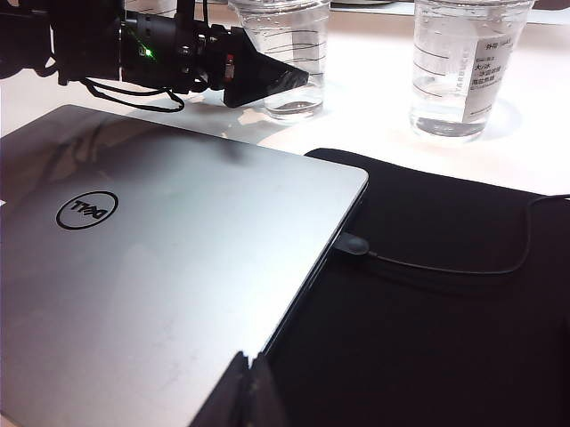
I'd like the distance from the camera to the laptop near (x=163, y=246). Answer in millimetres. 244
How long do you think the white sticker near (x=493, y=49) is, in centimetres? 6.7
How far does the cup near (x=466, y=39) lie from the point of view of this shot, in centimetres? 29.4
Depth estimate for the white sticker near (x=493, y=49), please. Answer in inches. 11.6
